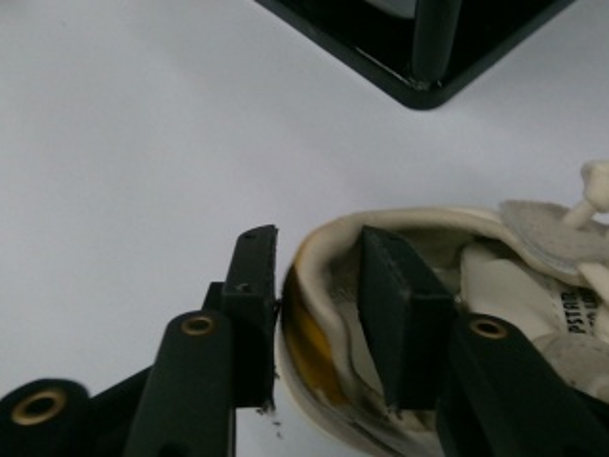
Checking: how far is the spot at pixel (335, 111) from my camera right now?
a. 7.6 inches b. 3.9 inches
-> a
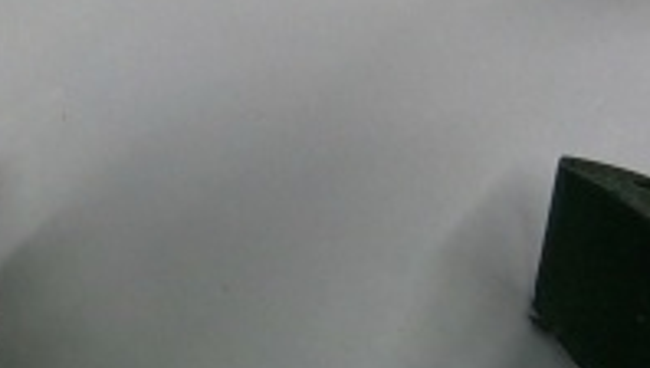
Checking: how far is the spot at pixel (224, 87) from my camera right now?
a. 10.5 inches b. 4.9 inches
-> b
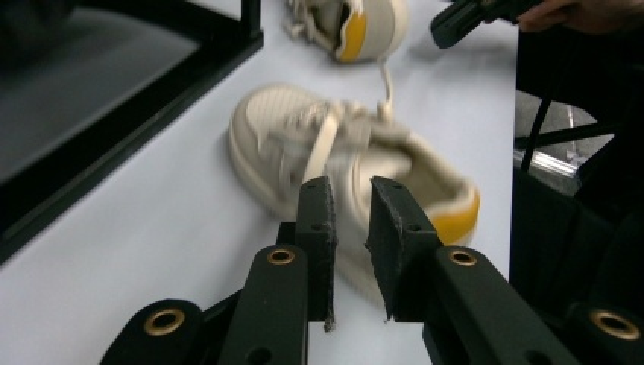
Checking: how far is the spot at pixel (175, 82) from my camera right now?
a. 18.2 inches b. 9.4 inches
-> b
